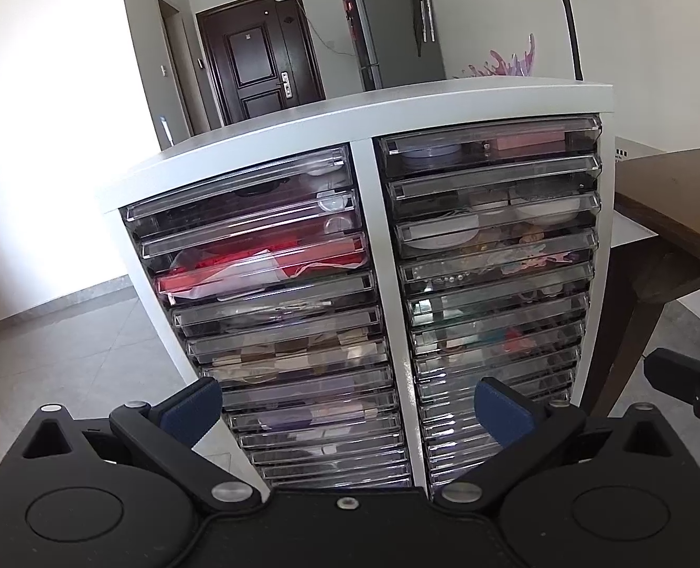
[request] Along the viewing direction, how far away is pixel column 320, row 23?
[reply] 358.4 cm
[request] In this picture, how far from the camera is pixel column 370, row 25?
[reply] 230.0 cm
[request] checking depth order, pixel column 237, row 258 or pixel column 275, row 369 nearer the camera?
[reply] pixel column 237, row 258
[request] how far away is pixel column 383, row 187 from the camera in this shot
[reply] 35.3 cm
